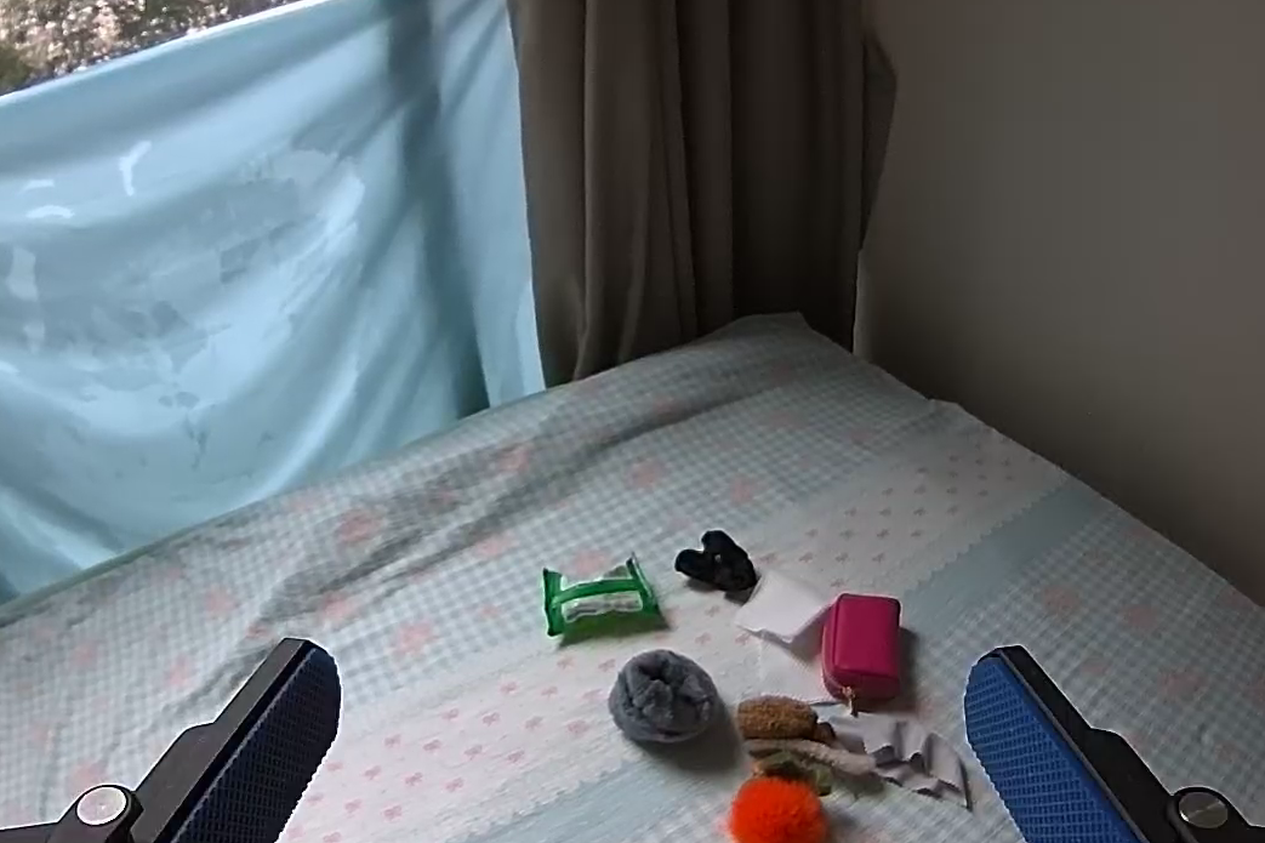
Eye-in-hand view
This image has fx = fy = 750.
Could the gripper sweep through the whole left half of the photo and hit the part of the grey-white cloth @ (911, 763)?
No.
Does dragging the grey-white cloth @ (911, 763) rightward take it away from the middle of the image?
Yes.
Which half of the photo, right or left, would you crop off to get rid of the pink pouch?
Right.
If something is placed just right of the grey fluffy ball in the picture, is it on the side of the grey fluffy ball that faces the pink pouch?
Yes.
Using top-left origin pixel coordinates, which of the green packet @ (598, 599) or the orange pom-pom has the minimum vertical coordinate?
The green packet.
